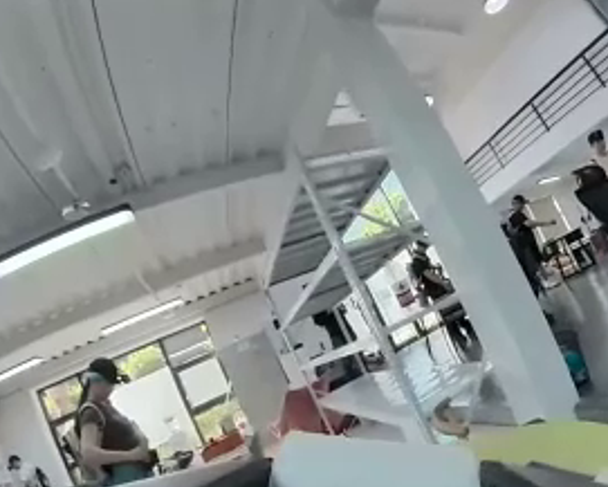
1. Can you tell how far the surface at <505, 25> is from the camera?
about 6.05 m
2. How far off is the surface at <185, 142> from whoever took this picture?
about 2.72 m
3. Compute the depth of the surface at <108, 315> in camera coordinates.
about 4.52 m
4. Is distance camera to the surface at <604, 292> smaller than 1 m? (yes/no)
no
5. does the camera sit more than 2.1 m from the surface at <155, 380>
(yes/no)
yes
